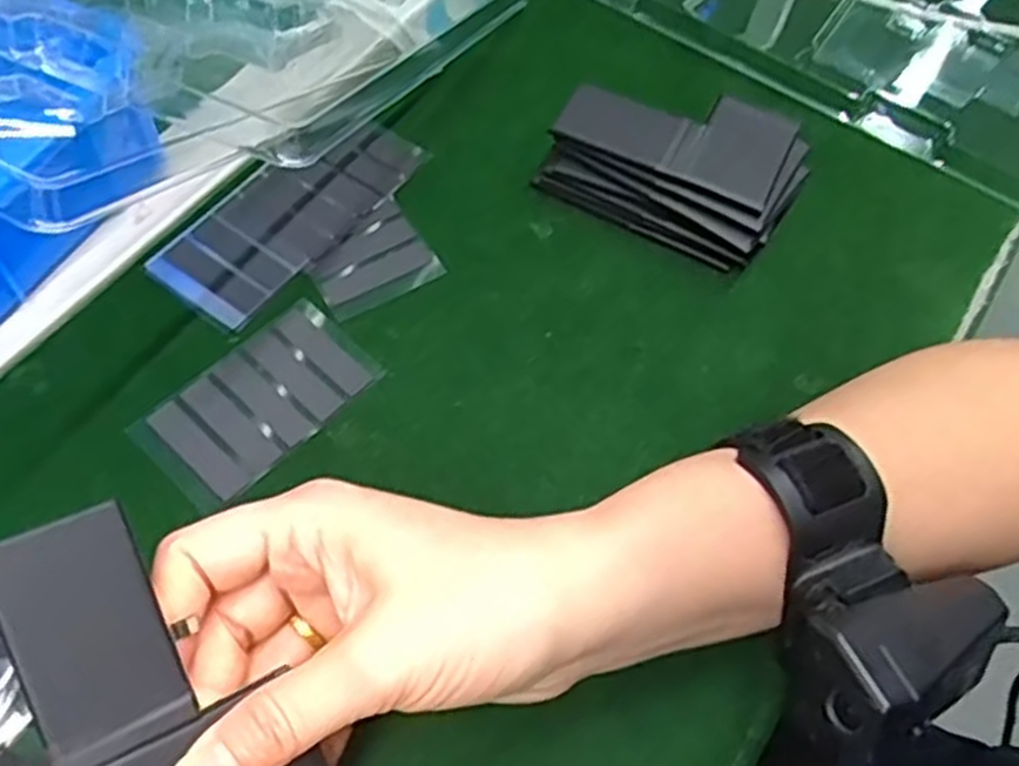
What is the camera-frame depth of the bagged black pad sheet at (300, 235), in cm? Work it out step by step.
Edge pixels: (170, 289), (423, 152)
Actual size across the view: about 12.5 cm
Size in the image = sqrt((423 - 170)^2 + (289 - 152)^2) = 288 px
Focal length: about 890 px
Distance from the camera = focal length * actual size / size in the image = 890 * 12.5 / 288 = 38.6 cm
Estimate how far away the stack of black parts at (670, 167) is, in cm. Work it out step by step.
Edge pixels: (563, 109), (788, 209)
Actual size across the view: about 10.9 cm
Size in the image = sqrt((788 - 563)^2 + (209 - 109)^2) = 246 px
Distance from the camera = focal length * actual size / size in the image = 890 * 10.9 / 246 = 39.4 cm
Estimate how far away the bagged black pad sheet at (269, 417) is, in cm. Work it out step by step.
Edge pixels: (169, 476), (341, 332)
Actual size across the view: about 8.5 cm
Size in the image = sqrt((341 - 169)^2 + (476 - 332)^2) = 224 px
Distance from the camera = focal length * actual size / size in the image = 890 * 8.5 / 224 = 33.8 cm
